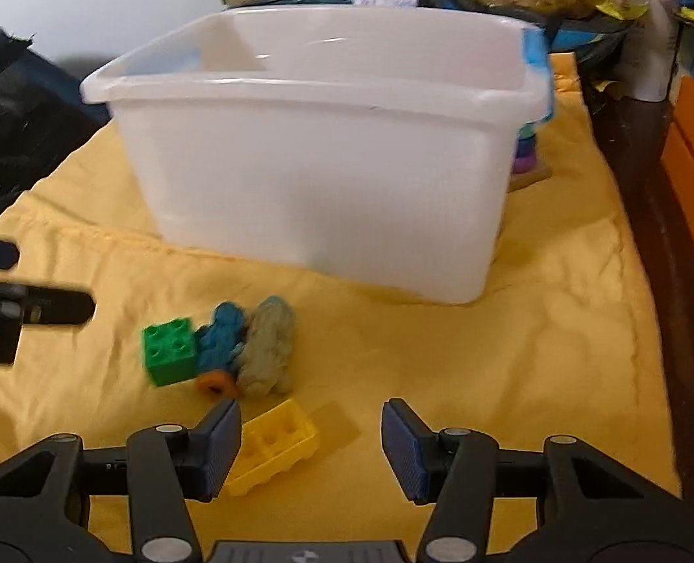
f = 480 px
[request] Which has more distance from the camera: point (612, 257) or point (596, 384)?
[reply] That's point (612, 257).
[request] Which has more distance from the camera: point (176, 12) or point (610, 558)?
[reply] That's point (176, 12).
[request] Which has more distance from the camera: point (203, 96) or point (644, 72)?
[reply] That's point (644, 72).
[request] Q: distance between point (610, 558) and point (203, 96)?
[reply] I'd say 21.9 centimeters.
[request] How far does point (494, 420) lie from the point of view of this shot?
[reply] 20.2 centimeters or so.
